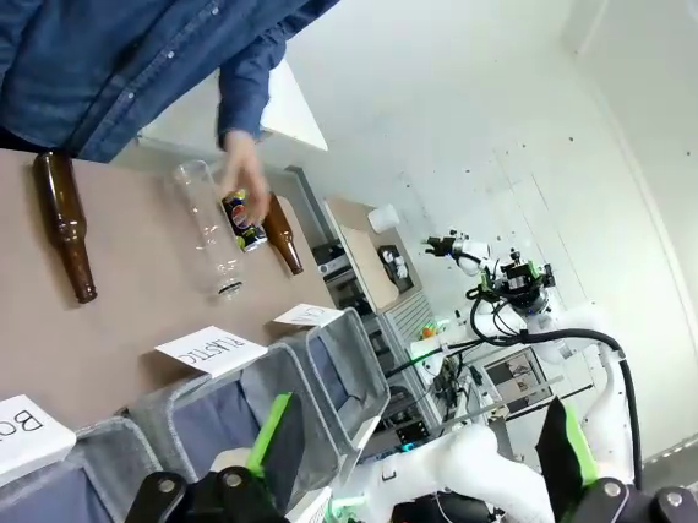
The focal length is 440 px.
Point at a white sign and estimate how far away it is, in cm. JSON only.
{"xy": [306, 315], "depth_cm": 81.8}
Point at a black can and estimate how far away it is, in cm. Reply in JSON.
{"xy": [251, 235], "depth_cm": 81.1}
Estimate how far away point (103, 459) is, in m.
0.366
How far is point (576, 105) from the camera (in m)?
2.865
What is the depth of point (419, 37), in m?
2.368
